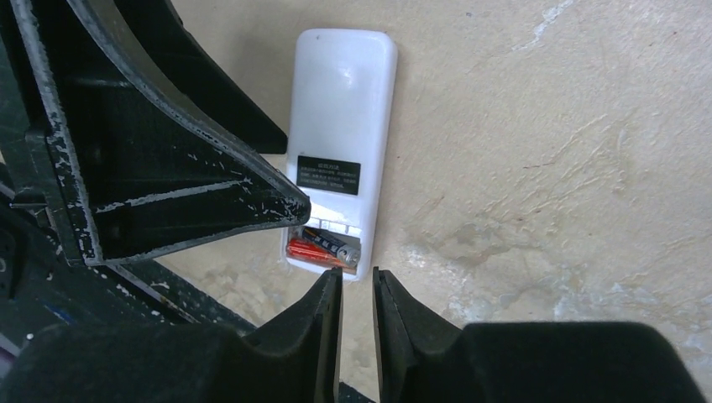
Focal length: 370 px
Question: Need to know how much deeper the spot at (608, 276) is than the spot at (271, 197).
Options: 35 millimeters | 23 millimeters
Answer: 23 millimeters

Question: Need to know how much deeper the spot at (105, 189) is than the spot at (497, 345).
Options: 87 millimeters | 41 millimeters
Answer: 87 millimeters

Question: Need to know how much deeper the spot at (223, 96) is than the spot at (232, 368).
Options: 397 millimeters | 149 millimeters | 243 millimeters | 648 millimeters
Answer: 149 millimeters

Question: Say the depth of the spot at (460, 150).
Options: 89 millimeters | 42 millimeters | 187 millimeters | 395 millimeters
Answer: 187 millimeters

